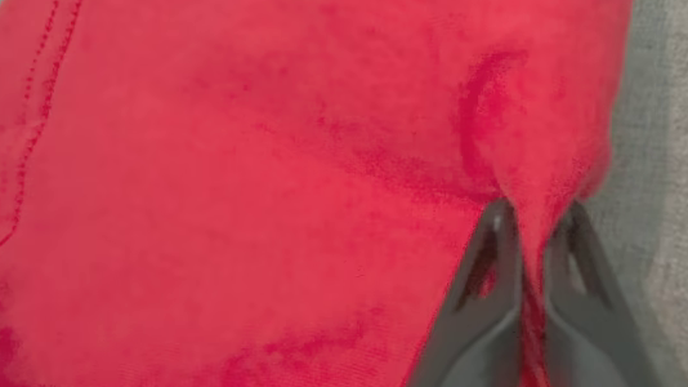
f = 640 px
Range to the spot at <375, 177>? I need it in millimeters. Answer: Approximately 141 millimeters
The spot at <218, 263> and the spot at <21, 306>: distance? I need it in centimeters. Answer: Approximately 5.7 centimeters
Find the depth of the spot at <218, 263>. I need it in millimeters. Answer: Approximately 156 millimeters
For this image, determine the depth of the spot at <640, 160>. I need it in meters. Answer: Approximately 0.123 meters
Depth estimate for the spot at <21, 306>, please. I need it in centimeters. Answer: Approximately 18.0 centimeters
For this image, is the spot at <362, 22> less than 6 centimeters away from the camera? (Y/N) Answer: N
